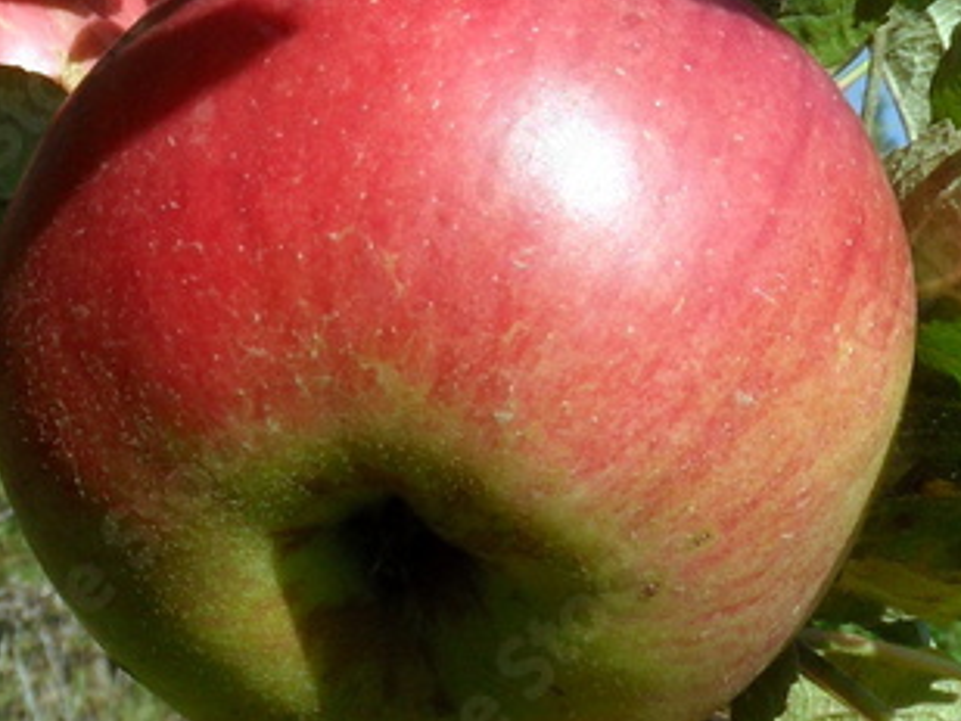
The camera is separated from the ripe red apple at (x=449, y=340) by 20.1 centimetres.
